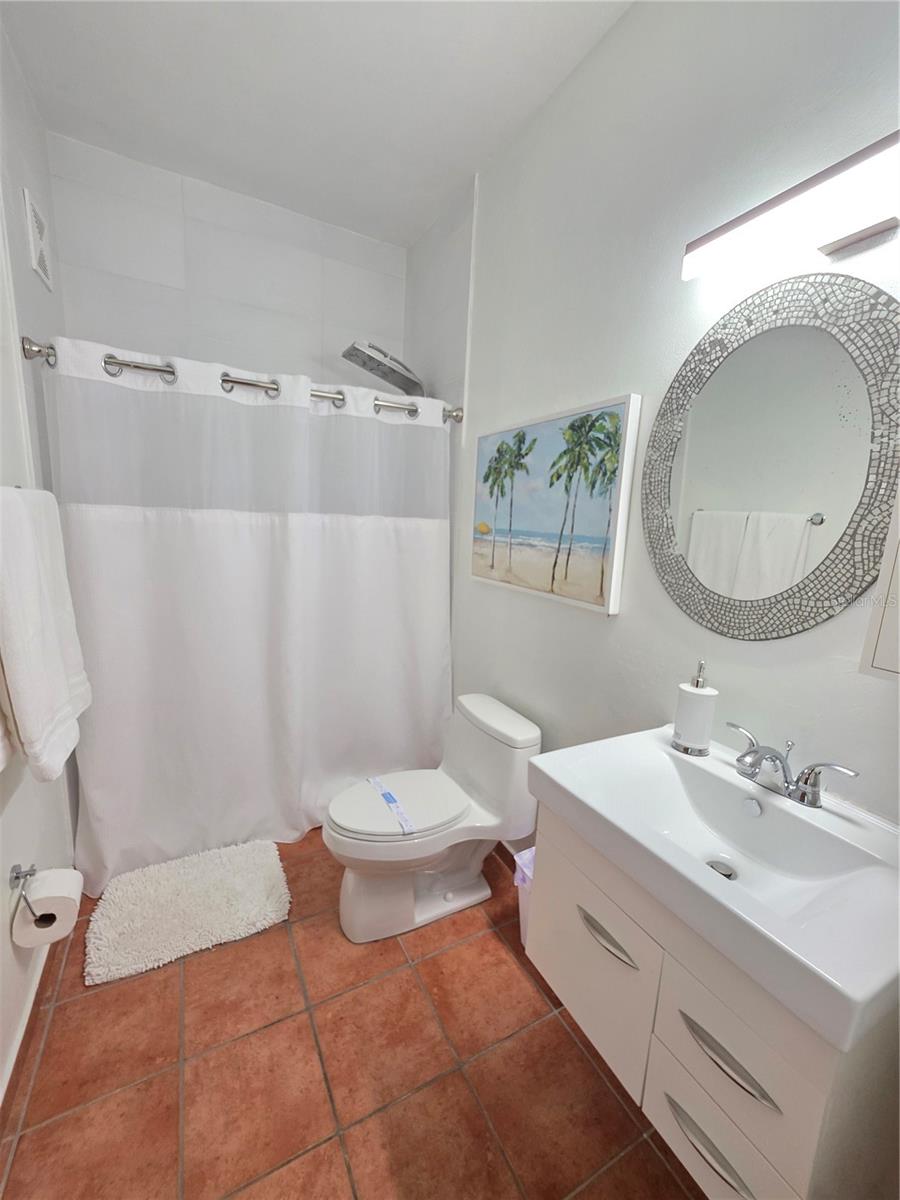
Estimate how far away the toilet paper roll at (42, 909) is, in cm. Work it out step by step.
Edge pixels: (46, 869), (46, 946)
True size ≈ 19.8 cm
Apparent size = 946 - 869 = 77 px
Focal length ≈ 450 px
Depth = focal length * true size / apparent size = 450 * 19.8 / 77 = 115.7 cm
